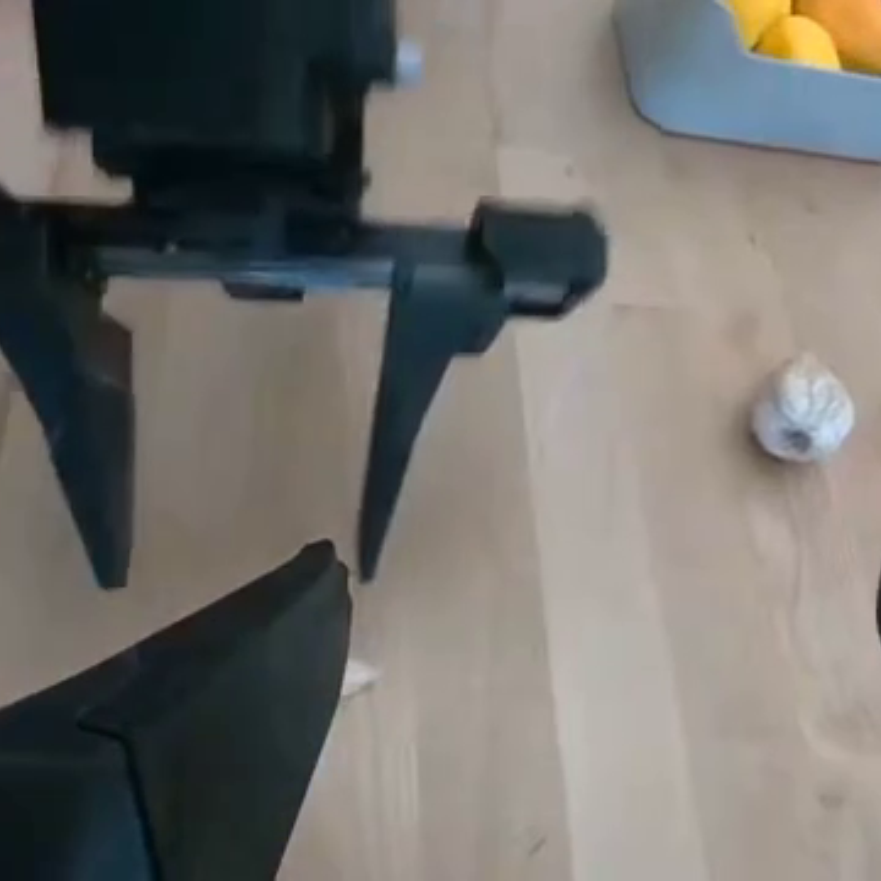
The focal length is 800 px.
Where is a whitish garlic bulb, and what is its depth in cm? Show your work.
Position in the image: (801, 417)
Edges: (768, 449), (838, 380)
Apparent size = sqrt((838 - 768)^2 + (449 - 380)^2) = 98 px
Real size: about 4.0 cm
Depth = focal length * real size / apparent size = 800 * 4.0 / 98 = 32.7 cm
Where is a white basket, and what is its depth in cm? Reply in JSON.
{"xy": [720, 94], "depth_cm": 41.5}
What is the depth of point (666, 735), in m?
0.280
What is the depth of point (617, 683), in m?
0.284
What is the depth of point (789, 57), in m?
0.424
